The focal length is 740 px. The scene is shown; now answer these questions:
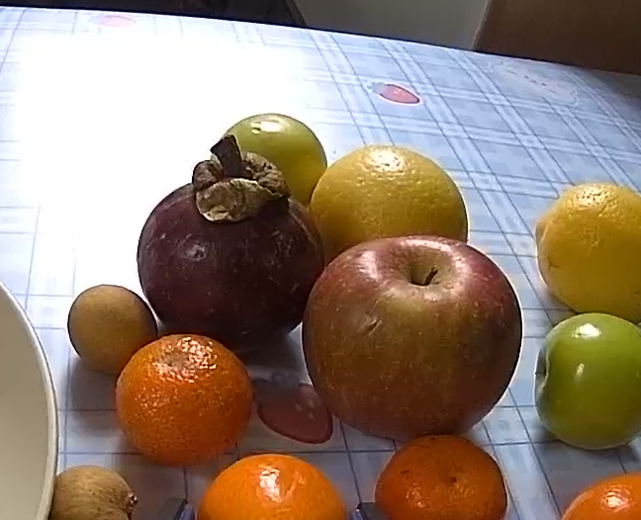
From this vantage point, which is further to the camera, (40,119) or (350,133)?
(350,133)

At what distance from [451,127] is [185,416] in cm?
27.4

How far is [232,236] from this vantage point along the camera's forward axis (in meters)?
0.214

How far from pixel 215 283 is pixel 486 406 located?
0.283 feet

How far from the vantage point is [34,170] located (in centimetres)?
29.9

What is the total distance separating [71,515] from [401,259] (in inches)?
4.57

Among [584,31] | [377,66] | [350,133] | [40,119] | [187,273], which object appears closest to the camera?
[187,273]

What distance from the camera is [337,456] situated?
0.222 metres

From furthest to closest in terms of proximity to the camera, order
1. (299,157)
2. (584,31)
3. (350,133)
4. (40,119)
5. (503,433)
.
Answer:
(584,31), (350,133), (40,119), (299,157), (503,433)

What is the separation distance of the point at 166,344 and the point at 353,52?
319mm

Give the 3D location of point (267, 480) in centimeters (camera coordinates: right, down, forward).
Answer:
(-1.0, 4.3, 14.0)

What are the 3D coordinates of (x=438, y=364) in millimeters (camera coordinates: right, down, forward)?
(32, 27, 195)

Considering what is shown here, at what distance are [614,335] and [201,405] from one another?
5.40 inches

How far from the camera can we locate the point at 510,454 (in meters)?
0.237

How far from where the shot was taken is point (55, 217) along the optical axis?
0.278 m

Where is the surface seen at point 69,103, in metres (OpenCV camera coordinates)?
(-0.122, -0.080, 0.347)

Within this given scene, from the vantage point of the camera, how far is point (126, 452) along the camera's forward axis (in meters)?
0.205

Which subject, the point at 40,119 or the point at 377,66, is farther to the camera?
the point at 377,66

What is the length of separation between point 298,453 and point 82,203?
13.9 centimetres

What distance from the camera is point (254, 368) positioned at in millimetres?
242

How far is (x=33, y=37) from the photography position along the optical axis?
40.3 cm

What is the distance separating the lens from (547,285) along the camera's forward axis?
302mm
